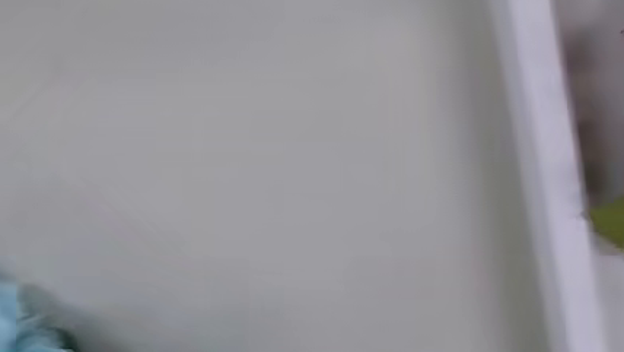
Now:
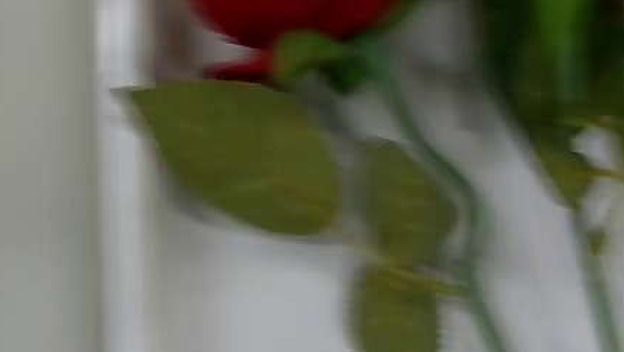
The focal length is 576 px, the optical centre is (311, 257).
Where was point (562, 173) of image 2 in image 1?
out of view
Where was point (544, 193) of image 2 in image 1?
out of view
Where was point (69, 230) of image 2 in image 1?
[496, 278]
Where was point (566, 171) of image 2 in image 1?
out of view
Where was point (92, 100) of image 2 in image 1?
[502, 164]
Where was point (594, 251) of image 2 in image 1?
out of view
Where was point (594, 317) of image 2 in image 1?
out of view
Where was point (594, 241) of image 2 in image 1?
out of view
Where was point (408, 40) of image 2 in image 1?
out of view
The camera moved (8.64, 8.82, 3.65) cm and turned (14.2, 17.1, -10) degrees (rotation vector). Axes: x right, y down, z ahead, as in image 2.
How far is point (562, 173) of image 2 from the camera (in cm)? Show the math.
In image 1: out of view, so can't triangulate
Depth ≈ 20.2 cm
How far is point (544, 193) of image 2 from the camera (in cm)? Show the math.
In image 1: out of view, so can't triangulate
Depth ≈ 21.0 cm
